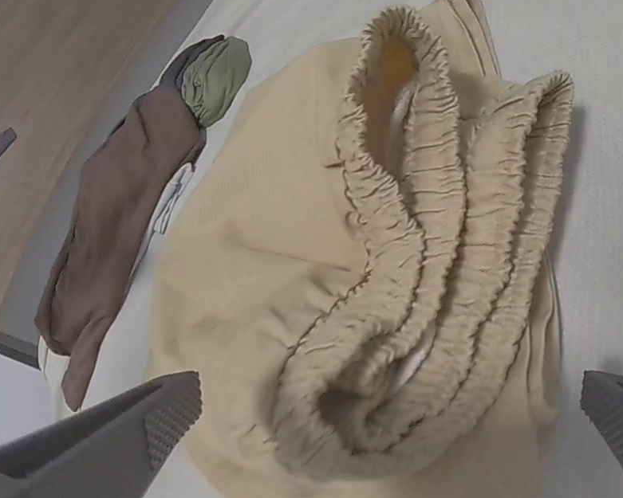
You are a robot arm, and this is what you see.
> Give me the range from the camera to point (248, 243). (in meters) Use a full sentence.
Looking through the camera, point (248, 243) is about 0.216 m away.
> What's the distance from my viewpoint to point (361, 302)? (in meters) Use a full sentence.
Relative to the camera, point (361, 302) sits at a depth of 0.133 m.
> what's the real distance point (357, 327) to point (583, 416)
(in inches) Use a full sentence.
Measured in 3D, the distance from point (357, 327) to point (583, 416) is 2.8 in.
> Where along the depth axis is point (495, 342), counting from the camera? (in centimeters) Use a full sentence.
The distance between the lens and point (495, 342) is 11.8 cm.
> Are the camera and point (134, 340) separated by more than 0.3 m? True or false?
True.
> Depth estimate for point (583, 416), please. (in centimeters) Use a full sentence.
From the lens, point (583, 416) is about 10.0 cm away.
